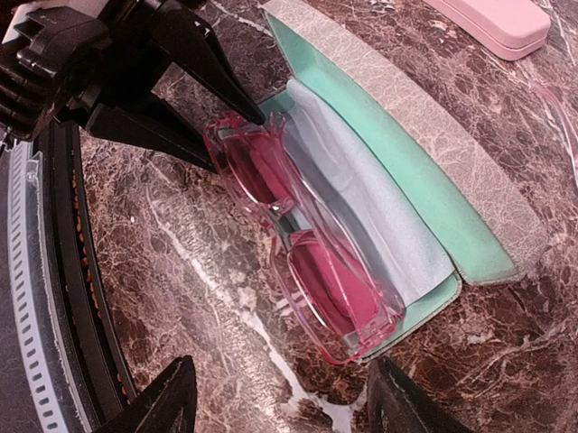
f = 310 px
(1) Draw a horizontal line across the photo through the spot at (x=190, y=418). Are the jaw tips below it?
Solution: No.
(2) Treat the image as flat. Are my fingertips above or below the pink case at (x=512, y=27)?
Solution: In the image, the fingertips are below the pink case at (x=512, y=27).
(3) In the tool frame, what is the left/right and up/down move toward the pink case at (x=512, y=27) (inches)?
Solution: The planar move that aligns the end effector with the pink case at (x=512, y=27) is 6.7 inches to the right and 5.8 inches up.
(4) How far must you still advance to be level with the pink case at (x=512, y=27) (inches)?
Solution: Along the gripper's pointing direction, the pink case at (x=512, y=27) lies ahead of the fingertips by 5.4 inches.
